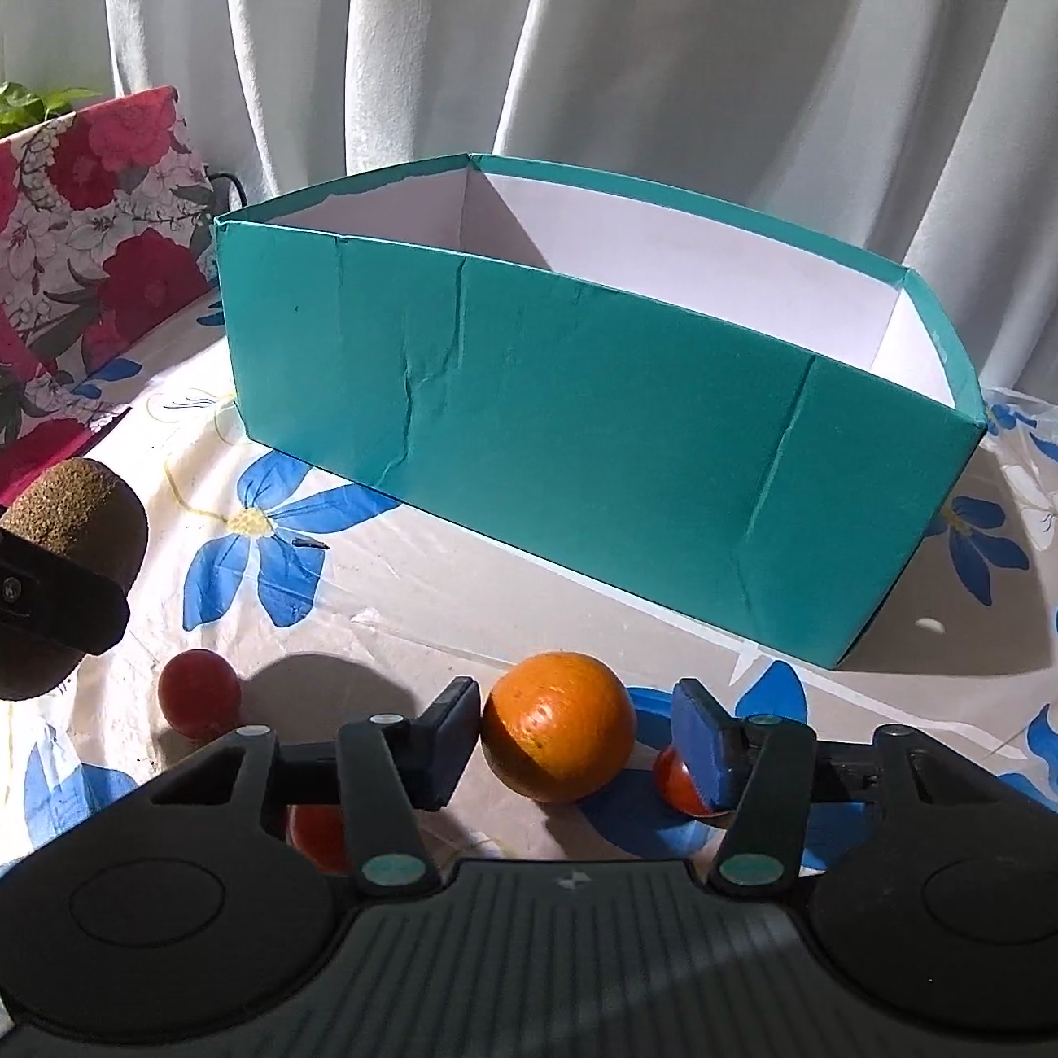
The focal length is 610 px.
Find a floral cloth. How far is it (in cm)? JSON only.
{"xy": [87, 284], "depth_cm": 28.3}
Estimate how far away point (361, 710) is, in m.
0.17
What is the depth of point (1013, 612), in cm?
24.5
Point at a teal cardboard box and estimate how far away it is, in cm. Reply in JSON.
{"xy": [707, 405], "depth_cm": 16.4}
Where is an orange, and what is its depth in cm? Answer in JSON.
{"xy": [557, 729], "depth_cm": 14.4}
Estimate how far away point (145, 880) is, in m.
0.04
